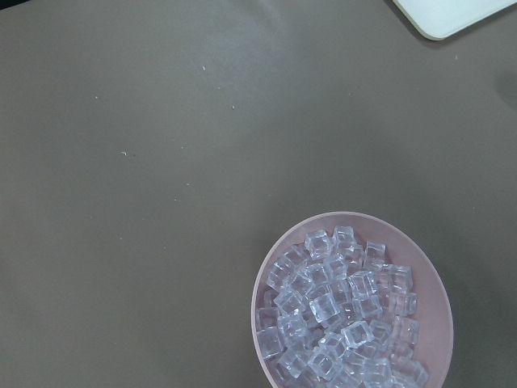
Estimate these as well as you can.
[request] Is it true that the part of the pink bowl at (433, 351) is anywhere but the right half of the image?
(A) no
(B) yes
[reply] A
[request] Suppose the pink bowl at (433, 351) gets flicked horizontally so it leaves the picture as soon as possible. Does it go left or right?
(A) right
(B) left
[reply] A
